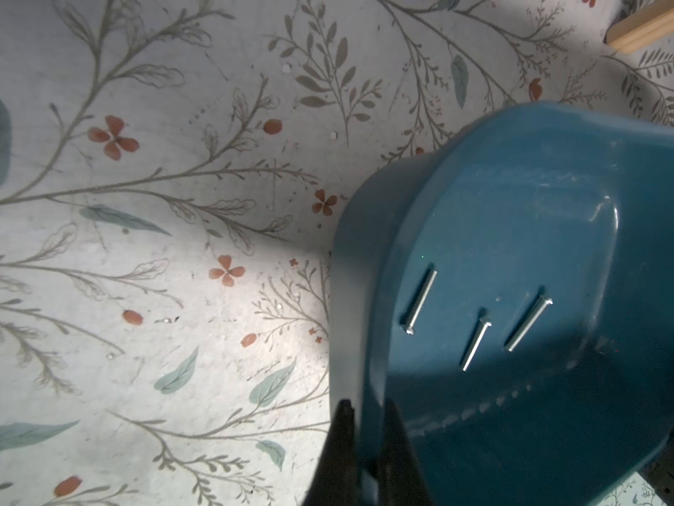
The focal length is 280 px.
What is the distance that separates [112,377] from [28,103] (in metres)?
0.105

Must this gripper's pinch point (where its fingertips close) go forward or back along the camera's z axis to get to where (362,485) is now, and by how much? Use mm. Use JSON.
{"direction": "back", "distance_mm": 23}

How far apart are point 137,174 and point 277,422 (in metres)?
0.137

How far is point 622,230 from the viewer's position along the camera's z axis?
0.178 meters

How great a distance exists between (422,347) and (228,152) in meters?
0.135

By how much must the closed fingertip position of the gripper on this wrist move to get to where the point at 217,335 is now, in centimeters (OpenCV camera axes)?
(-6.7, -1.3, 5.0)

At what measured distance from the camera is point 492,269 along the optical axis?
0.511 feet

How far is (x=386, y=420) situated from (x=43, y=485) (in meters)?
0.167

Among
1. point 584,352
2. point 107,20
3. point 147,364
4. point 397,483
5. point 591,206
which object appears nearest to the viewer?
point 397,483

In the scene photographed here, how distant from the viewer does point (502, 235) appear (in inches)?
5.91

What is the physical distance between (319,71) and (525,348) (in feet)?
0.658

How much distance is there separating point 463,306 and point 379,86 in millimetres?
118

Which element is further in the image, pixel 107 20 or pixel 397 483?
pixel 107 20

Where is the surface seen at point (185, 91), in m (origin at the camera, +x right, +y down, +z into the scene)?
(-0.058, -0.059, 0.116)

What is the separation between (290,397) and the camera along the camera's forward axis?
16.6cm

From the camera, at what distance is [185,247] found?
0.429 ft

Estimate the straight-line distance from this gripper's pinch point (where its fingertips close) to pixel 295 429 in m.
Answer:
0.097

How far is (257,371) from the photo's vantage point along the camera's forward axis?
0.156 metres

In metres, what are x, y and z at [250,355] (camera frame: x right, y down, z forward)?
(-0.044, 0.050, 0.152)

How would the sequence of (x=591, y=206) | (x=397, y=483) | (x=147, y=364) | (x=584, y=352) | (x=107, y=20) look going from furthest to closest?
(x=584, y=352)
(x=591, y=206)
(x=147, y=364)
(x=107, y=20)
(x=397, y=483)

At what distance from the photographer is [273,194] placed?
0.442ft

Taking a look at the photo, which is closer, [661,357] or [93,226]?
[93,226]

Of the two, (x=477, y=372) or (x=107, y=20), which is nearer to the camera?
(x=107, y=20)

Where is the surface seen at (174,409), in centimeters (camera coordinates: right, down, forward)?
(-8.0, 7.3, 14.9)

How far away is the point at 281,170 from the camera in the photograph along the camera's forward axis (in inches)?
5.23

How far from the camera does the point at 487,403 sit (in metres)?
0.177

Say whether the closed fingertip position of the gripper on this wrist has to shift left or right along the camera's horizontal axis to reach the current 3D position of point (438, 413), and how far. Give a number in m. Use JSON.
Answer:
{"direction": "right", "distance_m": 0.054}
